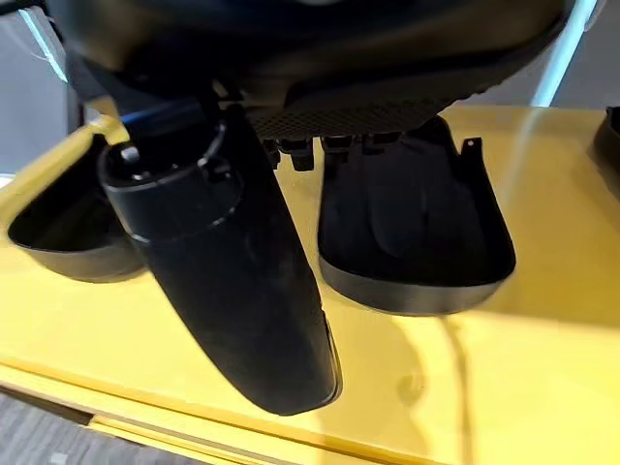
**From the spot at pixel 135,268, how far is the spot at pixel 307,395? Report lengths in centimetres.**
About 25.7 cm.

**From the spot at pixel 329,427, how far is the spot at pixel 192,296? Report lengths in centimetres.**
About 16.7 cm.

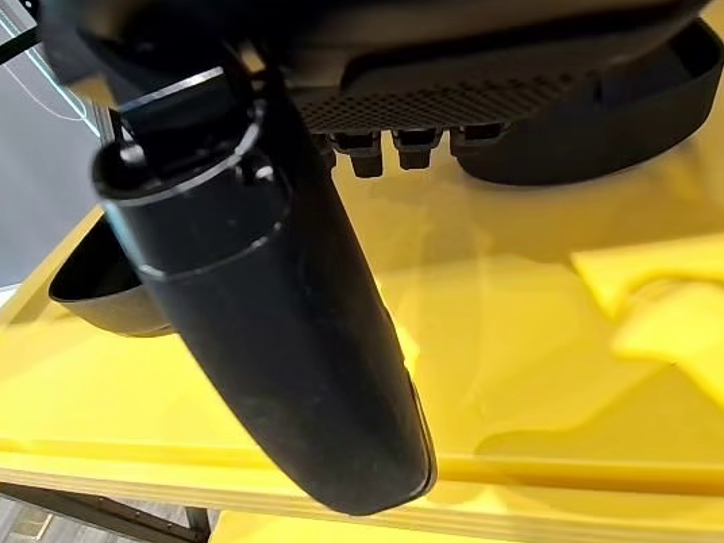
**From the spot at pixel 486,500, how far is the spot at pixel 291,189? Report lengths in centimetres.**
About 14.6 cm.

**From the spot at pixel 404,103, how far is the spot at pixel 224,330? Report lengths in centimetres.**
About 4.8 cm.

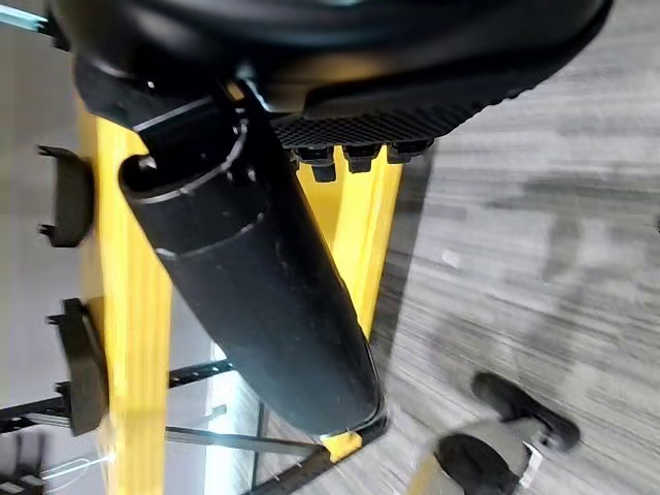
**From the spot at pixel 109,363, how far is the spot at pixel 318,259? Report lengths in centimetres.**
About 45.3 cm.

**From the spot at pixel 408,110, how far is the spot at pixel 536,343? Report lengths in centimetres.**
About 64.6 cm.

